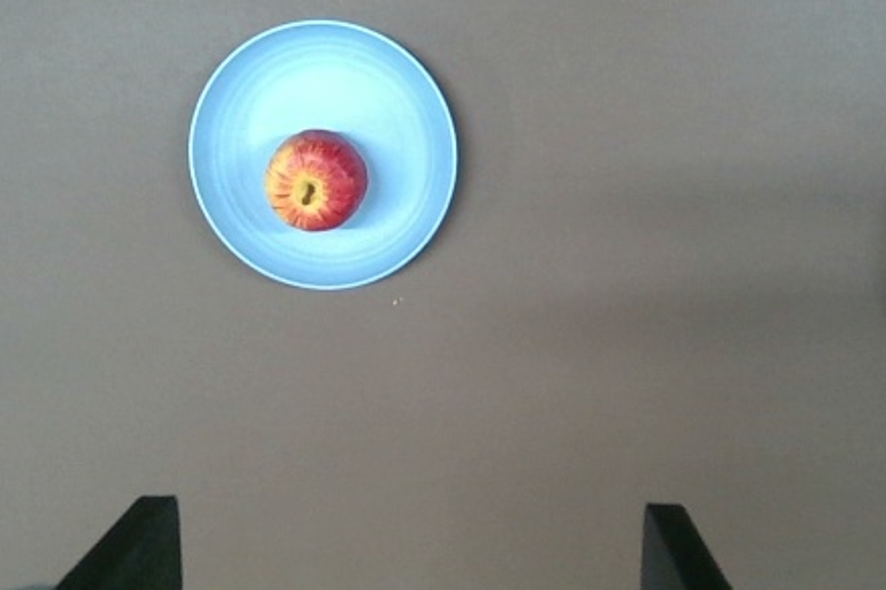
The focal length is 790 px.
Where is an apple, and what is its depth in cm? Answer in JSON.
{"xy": [315, 181], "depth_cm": 54.7}
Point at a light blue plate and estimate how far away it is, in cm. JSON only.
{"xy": [331, 76], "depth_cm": 58.9}
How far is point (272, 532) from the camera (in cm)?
66.7
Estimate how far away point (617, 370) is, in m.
0.64
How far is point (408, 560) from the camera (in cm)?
66.9
